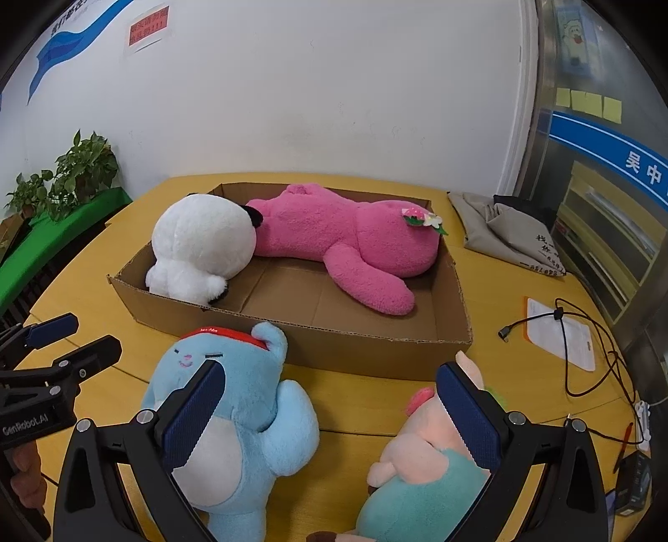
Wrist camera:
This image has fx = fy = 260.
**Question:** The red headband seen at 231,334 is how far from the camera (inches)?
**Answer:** 8.2 inches

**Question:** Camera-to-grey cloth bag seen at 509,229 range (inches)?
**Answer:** 19.1 inches

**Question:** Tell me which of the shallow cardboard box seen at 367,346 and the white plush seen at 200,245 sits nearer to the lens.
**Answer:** The shallow cardboard box

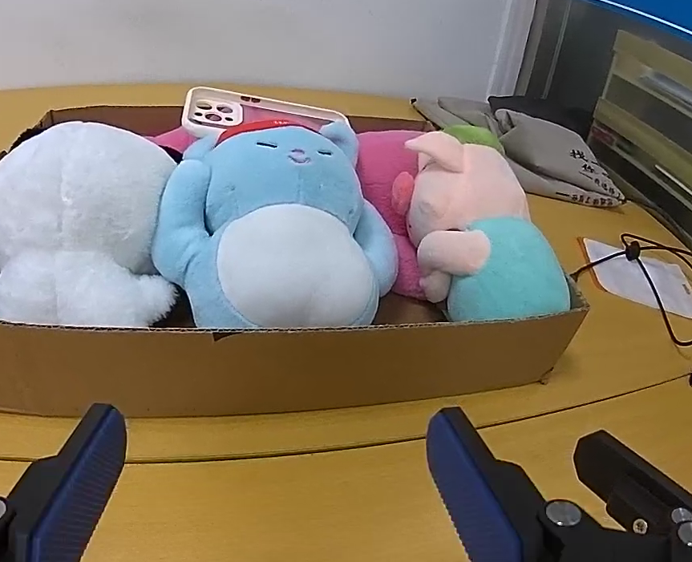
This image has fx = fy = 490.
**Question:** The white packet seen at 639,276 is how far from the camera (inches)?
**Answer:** 22.2 inches

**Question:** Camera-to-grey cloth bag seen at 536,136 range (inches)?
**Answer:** 30.8 inches

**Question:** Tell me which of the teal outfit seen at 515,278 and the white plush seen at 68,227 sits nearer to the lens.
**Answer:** The white plush

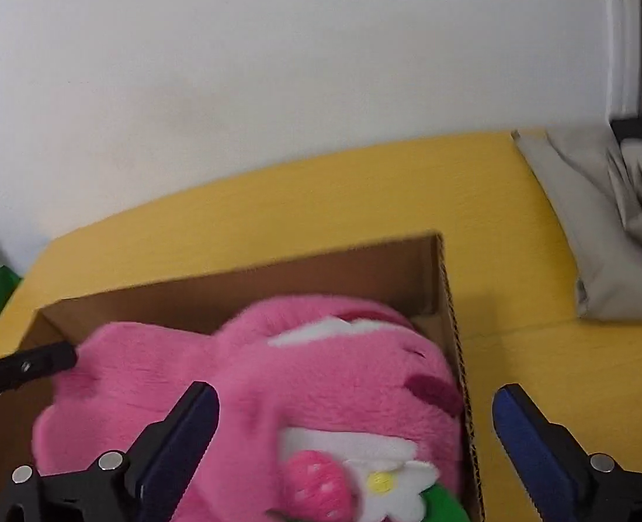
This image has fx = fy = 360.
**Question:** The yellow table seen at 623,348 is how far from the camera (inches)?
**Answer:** 7.9 inches

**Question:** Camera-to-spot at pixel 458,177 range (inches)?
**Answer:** 17.0 inches

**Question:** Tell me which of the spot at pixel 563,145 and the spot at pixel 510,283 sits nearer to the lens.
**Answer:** The spot at pixel 510,283

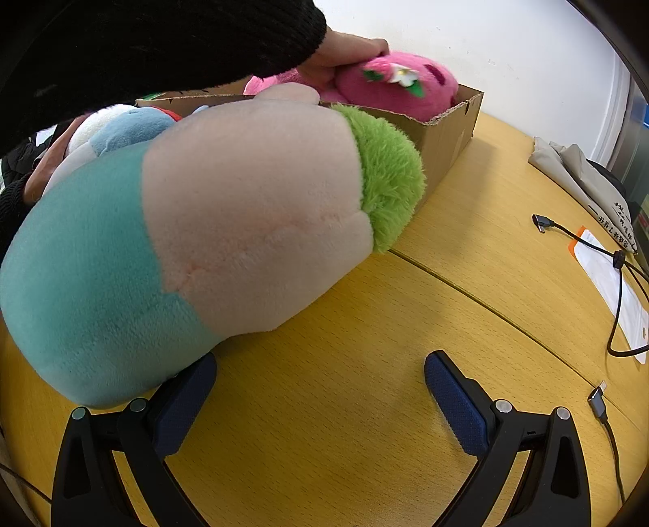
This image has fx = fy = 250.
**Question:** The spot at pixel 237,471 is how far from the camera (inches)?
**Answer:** 3.2 inches

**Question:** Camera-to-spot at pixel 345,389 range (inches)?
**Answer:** 4.1 inches

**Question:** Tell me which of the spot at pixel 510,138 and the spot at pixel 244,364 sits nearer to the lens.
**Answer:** The spot at pixel 244,364

